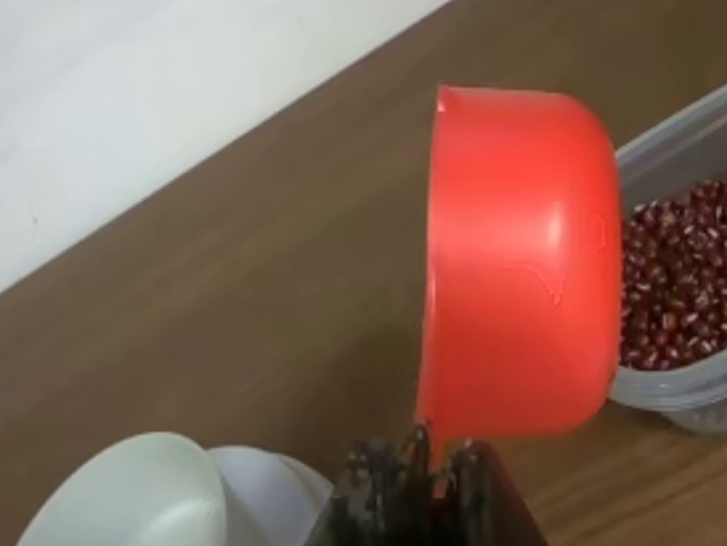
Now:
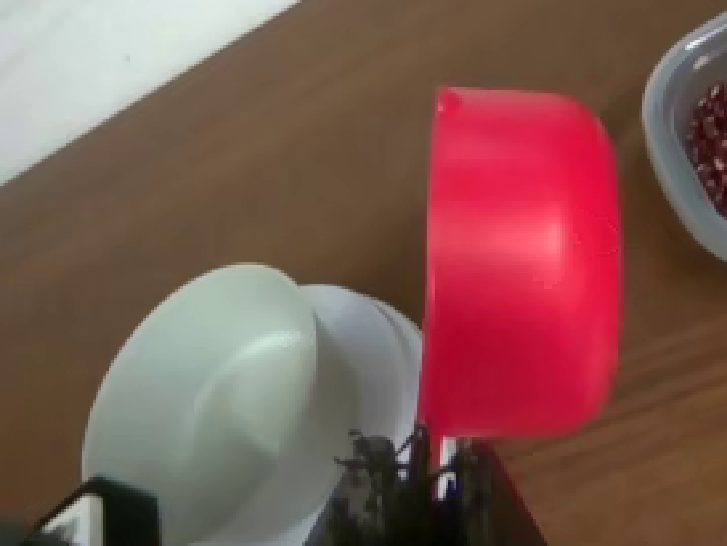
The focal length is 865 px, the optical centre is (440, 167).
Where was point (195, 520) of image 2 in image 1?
out of view
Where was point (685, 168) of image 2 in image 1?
hidden
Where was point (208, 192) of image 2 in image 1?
[118, 355]
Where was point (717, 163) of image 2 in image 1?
hidden
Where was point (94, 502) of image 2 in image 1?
out of view
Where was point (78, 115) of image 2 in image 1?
out of view
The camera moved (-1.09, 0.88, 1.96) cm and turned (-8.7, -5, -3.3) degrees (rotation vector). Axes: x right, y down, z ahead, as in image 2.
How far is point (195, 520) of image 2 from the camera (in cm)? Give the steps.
In image 1: out of view, so can't triangulate
Depth by eye ≈ 35.6 cm
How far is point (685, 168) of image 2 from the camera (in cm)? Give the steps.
In image 1: hidden, so can't triangulate
Depth by eye ≈ 31.4 cm
